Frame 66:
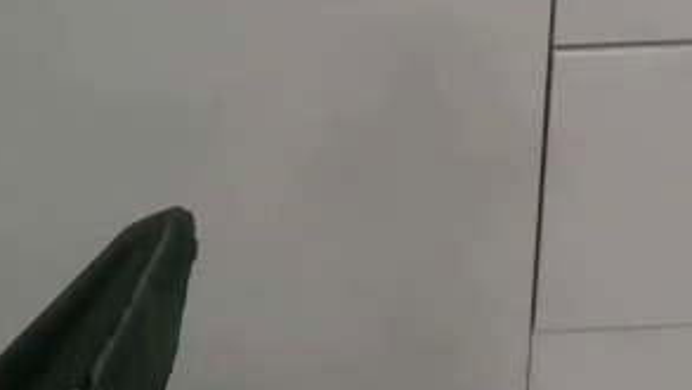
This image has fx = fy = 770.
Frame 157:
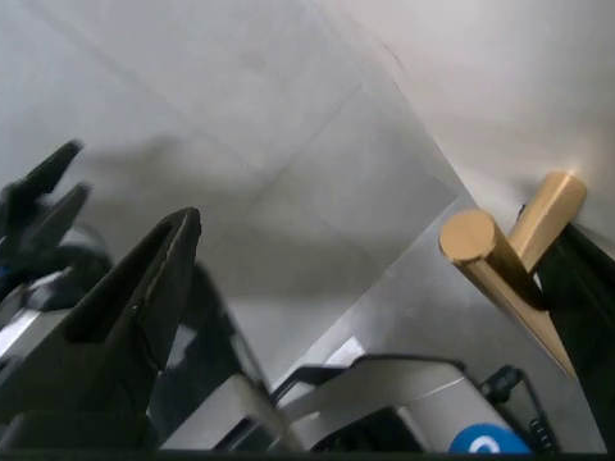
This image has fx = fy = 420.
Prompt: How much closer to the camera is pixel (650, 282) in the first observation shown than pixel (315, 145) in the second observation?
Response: 25.4 centimetres

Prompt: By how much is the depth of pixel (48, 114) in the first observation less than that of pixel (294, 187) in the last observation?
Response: 33.4 centimetres

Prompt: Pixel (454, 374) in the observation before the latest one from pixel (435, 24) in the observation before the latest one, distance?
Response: around 24.2 centimetres

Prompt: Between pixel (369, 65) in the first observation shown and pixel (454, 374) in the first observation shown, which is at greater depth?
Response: pixel (454, 374) in the first observation shown

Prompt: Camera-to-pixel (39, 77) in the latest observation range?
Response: around 50.4 centimetres

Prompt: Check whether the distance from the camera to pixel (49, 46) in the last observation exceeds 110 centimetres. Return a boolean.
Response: false

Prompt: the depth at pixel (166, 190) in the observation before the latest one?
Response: around 41.0 centimetres

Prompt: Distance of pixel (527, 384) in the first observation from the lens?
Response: around 49.3 centimetres

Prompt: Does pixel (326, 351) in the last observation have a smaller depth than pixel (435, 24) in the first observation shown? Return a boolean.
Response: false

